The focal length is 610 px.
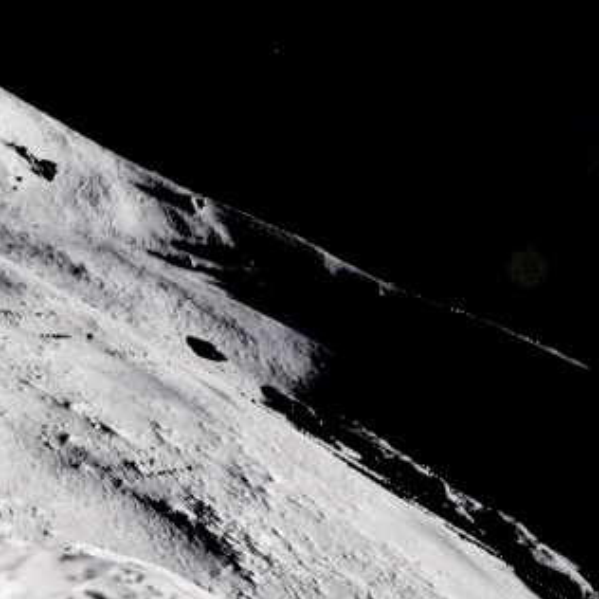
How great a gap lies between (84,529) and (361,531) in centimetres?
200

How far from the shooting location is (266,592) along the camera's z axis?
7.71 feet

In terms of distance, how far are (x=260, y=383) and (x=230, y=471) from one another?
70.6 m

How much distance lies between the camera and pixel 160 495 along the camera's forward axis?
275 cm

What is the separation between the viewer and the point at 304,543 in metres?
3.06

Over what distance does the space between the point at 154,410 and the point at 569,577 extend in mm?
4124

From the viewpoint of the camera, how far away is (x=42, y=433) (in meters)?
2.79

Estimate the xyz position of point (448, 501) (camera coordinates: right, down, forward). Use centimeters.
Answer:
(182, 244, 705)

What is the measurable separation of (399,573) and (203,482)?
1193 millimetres

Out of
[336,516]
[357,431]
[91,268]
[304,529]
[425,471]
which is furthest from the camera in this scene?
[91,268]

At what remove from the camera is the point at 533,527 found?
59888 mm

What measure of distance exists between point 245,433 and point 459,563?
1866 mm

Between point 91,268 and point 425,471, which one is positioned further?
point 91,268

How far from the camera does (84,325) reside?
17.8ft

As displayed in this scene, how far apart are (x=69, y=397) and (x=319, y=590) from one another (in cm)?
165

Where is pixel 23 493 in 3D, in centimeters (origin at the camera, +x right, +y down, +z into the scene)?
(-87, 65, 224)

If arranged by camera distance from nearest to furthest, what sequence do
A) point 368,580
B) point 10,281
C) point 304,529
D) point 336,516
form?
point 368,580 < point 304,529 < point 336,516 < point 10,281

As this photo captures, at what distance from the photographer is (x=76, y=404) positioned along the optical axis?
3.37 m

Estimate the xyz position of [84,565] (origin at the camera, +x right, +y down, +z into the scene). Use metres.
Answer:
(-0.49, 0.65, 1.60)

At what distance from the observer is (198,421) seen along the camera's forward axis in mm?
4292

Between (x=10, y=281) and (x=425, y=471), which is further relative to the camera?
(x=425, y=471)

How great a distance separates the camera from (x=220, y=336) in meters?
80.7

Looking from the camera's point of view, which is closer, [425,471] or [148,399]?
[148,399]
